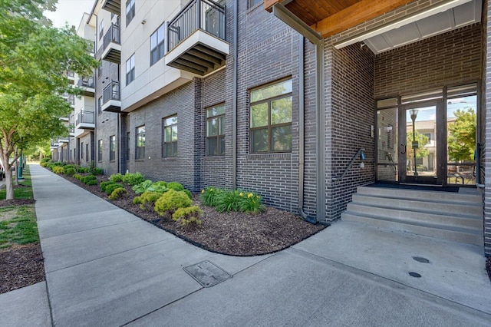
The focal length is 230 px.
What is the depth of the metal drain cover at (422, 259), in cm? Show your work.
Edge pixels: (412, 257), (429, 261)
Real size ≈ 25.7 cm
Size in pixels = √((429 − 412)² + (261 − 257)²) = 17 px
Distance from the camera = focal length × real size ÷ size in pixels = 230 × 25.7 ÷ 17 = 347.7 cm
